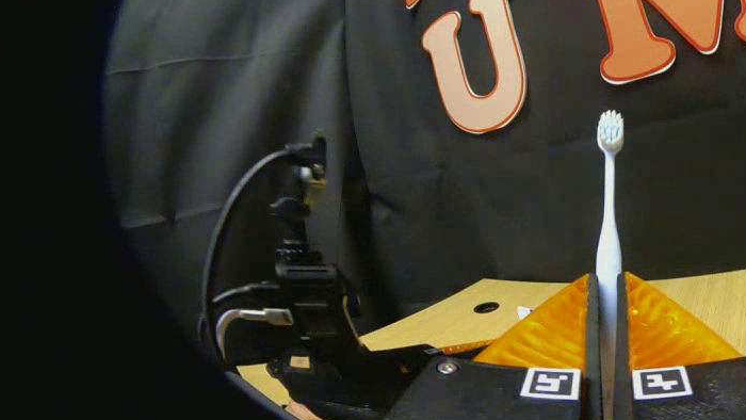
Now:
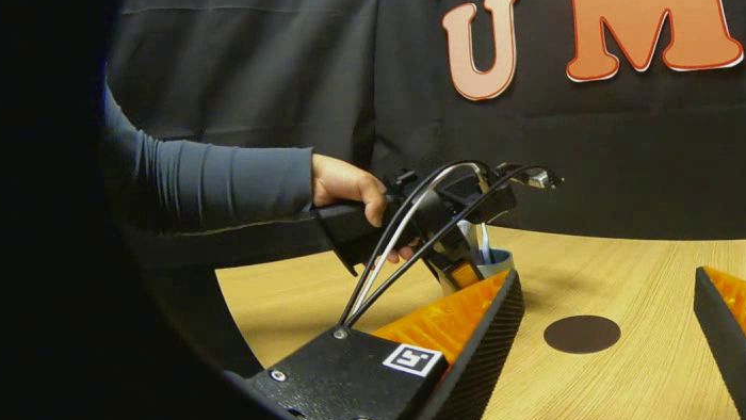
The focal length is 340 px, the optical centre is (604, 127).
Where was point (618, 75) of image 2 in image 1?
[676, 64]
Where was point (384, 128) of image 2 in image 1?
[377, 185]
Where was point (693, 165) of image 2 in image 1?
out of view
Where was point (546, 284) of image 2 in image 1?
hidden
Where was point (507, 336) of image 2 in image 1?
on the gripper
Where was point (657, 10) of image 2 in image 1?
out of view
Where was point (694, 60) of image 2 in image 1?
out of view
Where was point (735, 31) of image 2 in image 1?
out of view
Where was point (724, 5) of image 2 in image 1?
out of view
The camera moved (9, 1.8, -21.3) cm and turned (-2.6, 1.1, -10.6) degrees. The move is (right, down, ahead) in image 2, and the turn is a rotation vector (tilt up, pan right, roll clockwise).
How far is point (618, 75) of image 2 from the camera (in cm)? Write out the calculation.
In image 1: (676, 64)
Lens distortion: too large to triangulate
Depth ~ 69.2 cm
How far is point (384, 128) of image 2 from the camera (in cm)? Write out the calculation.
In image 1: (377, 185)
Lens distortion: too large to triangulate
Depth ~ 101.0 cm
